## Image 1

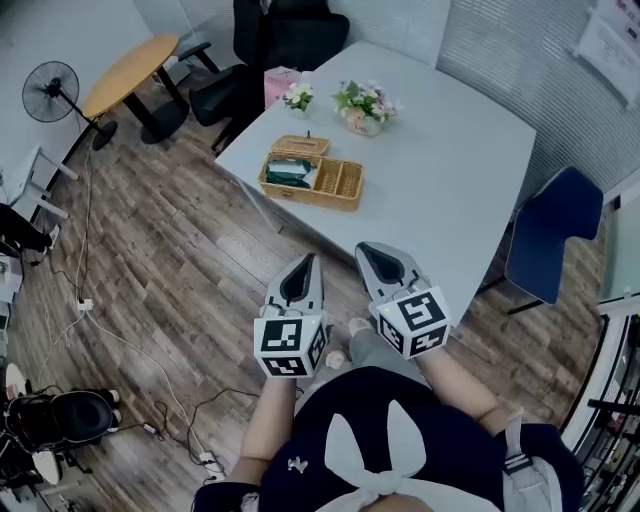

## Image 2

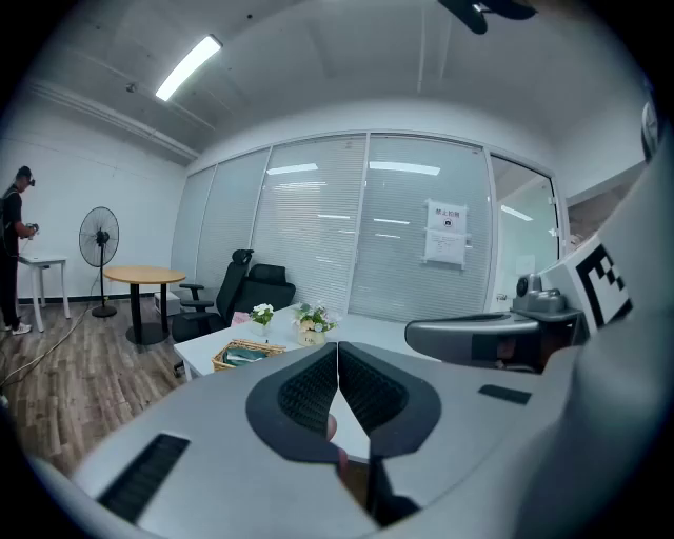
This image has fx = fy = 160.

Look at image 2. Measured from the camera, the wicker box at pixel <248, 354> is 0.41 metres away.
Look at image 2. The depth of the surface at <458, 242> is 1.04 metres.
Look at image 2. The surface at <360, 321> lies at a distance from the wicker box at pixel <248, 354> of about 0.81 metres.
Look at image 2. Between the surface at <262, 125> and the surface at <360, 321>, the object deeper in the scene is the surface at <262, 125>.
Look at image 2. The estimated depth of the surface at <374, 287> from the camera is 1.21 metres.
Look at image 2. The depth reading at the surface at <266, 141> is 1.61 metres.
